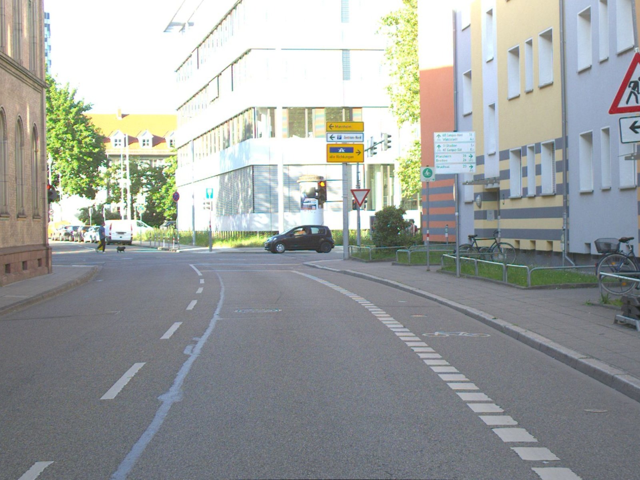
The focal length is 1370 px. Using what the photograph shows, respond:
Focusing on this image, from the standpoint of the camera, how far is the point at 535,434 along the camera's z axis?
967cm

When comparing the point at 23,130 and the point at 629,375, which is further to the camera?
the point at 23,130

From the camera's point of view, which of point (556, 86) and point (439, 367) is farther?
point (556, 86)

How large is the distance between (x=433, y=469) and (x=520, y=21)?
31232mm

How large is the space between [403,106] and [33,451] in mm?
66161

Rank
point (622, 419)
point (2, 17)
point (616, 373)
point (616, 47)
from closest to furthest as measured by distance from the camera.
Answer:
point (622, 419) → point (616, 373) → point (616, 47) → point (2, 17)

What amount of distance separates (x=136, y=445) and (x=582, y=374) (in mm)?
5834

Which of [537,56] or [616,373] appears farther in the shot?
[537,56]

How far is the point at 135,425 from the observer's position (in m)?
10.0

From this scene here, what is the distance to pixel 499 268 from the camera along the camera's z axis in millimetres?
34956

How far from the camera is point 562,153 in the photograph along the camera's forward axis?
35.2 metres

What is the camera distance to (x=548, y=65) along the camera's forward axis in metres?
35.6

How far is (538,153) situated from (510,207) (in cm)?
516

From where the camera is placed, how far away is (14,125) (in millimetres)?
36638

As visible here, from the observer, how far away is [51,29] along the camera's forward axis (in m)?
42.8

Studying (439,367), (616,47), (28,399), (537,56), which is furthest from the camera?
(537,56)

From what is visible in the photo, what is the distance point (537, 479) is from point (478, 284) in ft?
70.5

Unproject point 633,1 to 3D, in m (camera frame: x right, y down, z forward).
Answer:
(6.49, -4.91, 28.32)

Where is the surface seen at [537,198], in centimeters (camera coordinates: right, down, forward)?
(588, -112, 3693)

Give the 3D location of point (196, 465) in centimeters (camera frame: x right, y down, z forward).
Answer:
(-75, 137, 839)

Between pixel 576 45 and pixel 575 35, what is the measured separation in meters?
0.25

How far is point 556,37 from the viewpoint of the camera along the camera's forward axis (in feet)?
115

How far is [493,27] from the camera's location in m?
41.6
